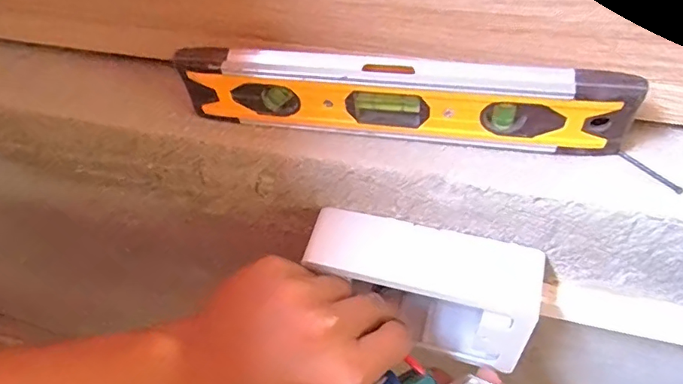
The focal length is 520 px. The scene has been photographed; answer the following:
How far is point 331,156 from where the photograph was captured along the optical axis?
0.881 feet

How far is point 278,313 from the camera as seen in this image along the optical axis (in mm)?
233

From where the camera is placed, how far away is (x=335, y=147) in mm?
270

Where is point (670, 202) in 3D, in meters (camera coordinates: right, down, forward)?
(0.148, 0.005, 0.232)

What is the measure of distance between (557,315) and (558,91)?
0.426ft

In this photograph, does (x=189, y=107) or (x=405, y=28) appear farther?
(x=189, y=107)

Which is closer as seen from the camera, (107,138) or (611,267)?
(611,267)

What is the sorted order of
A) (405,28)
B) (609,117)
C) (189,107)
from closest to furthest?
1. (609,117)
2. (405,28)
3. (189,107)

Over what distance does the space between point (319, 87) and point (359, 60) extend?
2.4 centimetres

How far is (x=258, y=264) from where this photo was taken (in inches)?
9.77

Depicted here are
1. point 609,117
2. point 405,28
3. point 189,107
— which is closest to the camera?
point 609,117

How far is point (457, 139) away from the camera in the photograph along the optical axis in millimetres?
260

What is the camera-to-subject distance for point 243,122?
0.285m

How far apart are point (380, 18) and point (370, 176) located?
7.9 centimetres

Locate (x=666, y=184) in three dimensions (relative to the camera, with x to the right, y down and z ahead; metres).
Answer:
(0.150, -0.003, 0.237)

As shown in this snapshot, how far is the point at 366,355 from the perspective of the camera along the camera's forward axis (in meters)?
0.233

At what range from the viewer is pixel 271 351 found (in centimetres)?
22.9

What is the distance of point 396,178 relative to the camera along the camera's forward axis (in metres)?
0.260

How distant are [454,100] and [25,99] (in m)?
0.261

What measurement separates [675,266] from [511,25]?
0.461ft

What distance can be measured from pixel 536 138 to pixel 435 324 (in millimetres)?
137

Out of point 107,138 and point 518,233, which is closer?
point 518,233

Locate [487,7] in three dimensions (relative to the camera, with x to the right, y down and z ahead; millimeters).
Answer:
(68, -86, 239)
